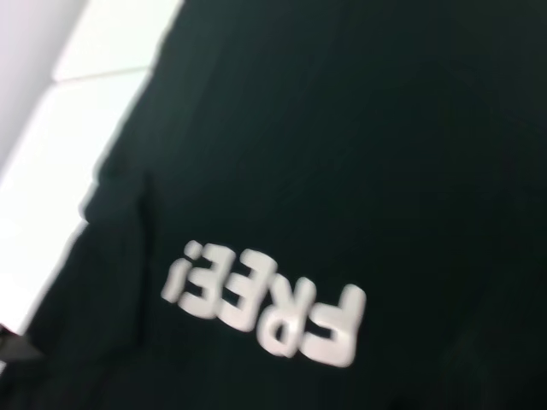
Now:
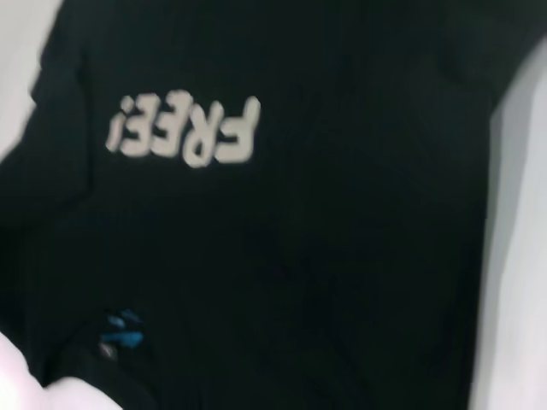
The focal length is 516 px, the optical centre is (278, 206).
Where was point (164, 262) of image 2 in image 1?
out of view
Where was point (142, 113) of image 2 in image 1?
[210, 266]
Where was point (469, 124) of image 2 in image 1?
out of view
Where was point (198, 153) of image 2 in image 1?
[279, 337]
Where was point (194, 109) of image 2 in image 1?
[276, 280]
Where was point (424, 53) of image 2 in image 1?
out of view
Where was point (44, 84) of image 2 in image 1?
[100, 203]
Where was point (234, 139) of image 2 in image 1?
[328, 333]
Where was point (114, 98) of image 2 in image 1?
[180, 239]
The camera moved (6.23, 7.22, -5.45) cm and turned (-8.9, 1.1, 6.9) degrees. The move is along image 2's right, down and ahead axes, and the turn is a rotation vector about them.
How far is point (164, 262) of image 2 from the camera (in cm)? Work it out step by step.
Match in image 1: out of view, so can't triangulate
Depth by eye ≈ 38.9 cm
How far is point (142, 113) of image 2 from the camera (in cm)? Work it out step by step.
Match in image 1: (210, 266)
Lens distortion: small
Without the rotation = (210, 266) rotated by (8.9, -1.1, -6.9) degrees = (203, 194)
Shift in y = 194 - 113 = 81 px
Pixels from centre = 194 - 206 = -12 px
Depth = (focal length · move down - pixels from centre · move ahead) / shift = (516 · 7.22 - (-12) · (-5.45)) / 81 = (3725.52 - 65.4) / 81 = 3660.12 / 81 = 45.2 cm
